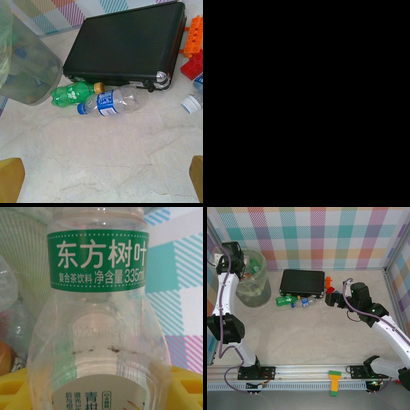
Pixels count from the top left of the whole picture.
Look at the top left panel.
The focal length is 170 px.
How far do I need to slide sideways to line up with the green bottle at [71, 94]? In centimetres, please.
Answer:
9 left
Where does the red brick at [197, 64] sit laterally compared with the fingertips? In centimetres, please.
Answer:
19 right
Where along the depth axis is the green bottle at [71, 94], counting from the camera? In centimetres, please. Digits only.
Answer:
43
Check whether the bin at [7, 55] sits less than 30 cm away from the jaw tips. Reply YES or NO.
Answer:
NO
